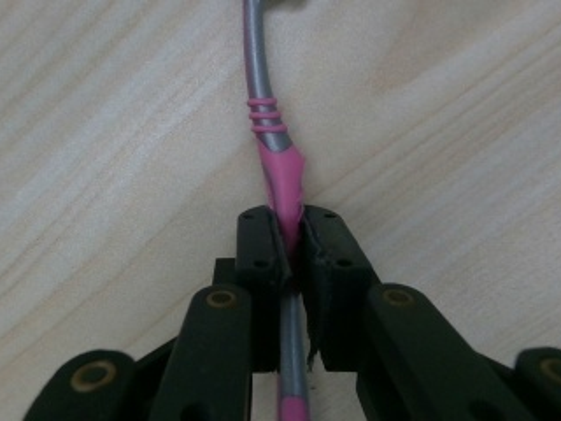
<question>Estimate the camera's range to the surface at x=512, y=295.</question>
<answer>4.5 inches.</answer>
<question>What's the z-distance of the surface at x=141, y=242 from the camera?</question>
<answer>4.4 inches.</answer>
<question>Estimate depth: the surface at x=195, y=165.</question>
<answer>4.3 inches.</answer>
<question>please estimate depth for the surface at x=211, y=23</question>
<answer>4.0 inches.</answer>
